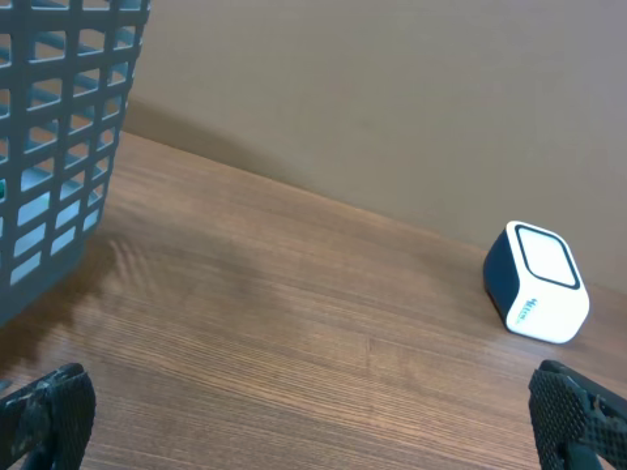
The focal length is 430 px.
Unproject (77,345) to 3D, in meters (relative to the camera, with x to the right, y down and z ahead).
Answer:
(-0.161, 0.076, 0.288)

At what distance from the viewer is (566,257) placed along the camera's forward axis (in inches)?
19.79

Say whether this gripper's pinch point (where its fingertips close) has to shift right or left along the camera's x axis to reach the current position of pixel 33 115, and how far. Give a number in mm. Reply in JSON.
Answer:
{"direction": "left", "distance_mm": 137}

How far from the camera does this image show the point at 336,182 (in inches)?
24.83

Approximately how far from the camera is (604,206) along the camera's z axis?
0.610m

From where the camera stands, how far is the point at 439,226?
0.649m

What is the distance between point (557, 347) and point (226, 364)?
380 millimetres

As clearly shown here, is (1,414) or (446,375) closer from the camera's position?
(1,414)

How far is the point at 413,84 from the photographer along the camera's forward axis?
0.555 meters

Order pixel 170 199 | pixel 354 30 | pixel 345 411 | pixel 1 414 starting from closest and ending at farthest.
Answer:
pixel 1 414 → pixel 345 411 → pixel 170 199 → pixel 354 30

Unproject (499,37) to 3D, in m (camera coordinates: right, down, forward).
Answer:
(0.230, -0.244, 0.519)

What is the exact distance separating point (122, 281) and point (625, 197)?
2.171ft

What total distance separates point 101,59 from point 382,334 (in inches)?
12.33

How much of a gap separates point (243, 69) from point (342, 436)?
46.7 cm

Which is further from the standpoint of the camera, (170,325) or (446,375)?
(446,375)

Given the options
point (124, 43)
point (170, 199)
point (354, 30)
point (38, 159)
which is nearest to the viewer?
point (38, 159)

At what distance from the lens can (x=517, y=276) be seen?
46.5cm

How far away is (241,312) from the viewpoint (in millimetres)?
367

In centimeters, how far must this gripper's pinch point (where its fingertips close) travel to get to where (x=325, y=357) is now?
26.6

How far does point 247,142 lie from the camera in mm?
615

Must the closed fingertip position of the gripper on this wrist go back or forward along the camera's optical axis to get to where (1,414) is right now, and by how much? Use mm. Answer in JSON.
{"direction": "back", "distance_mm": 27}

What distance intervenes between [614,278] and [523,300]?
1.073ft

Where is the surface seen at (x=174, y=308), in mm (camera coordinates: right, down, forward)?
(-113, 60, 346)

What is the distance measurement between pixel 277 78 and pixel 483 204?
347 millimetres

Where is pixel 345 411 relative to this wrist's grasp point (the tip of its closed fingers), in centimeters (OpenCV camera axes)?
(2.4, 9.7, 21.6)

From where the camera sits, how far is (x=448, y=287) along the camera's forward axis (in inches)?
20.31

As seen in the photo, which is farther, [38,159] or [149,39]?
[149,39]
